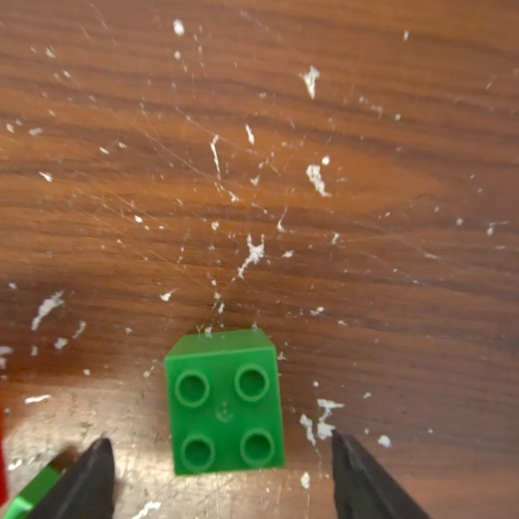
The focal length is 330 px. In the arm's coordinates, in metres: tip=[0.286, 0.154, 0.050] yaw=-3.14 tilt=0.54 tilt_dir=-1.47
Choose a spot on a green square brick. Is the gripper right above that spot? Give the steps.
Green square brick: pixel (226, 403)
Going straight down, the gripper lands at: (214, 459)
Error right in the picture ≈ 0.004 m
Error up in the picture ≈ 0.018 m
Picture right, in the arm's axes = (cos(yaw), sin(yaw)) = (cos(-3.14), sin(-3.14)) = (-1.000, -0.002)
Picture up, in the arm's axes = (-sin(yaw), cos(yaw)) = (0.002, -1.000)
Move = error right × picture right + error up × picture up = 0.004 × (-1.000, -0.002) + 0.018 × (0.002, -1.000) = (-0.004, -0.018) m
Goal = tip + move = (0.286, 0.154) + (-0.004, -0.018) = (0.282, 0.136) m
Length of the move = √((-0.004)² + (-0.018)²) = 0.018 m
Lined up (within 0.02 m)? 0.018 < 0.02, so yes
